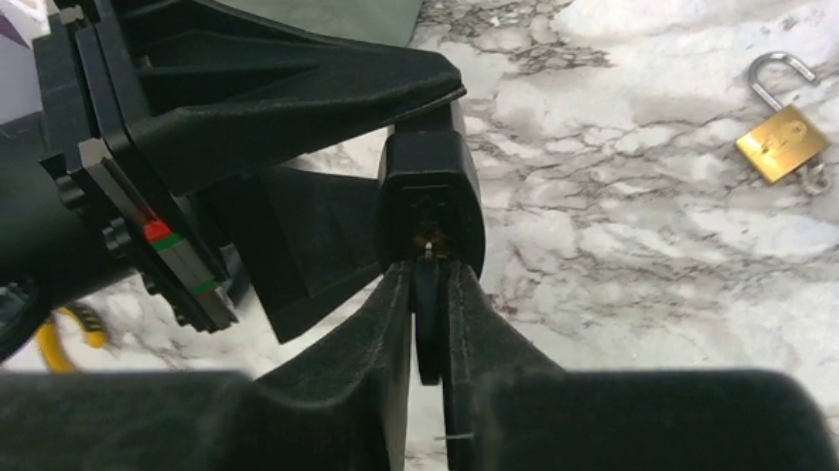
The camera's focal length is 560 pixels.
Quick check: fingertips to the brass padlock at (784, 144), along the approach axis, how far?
The brass padlock at (784, 144): 138 millimeters.

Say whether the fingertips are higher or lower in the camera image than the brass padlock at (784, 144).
In the camera image, the fingertips appear lower than the brass padlock at (784, 144).

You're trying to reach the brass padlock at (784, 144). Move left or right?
Going by the photo, right.

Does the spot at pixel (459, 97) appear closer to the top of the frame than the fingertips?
Yes.

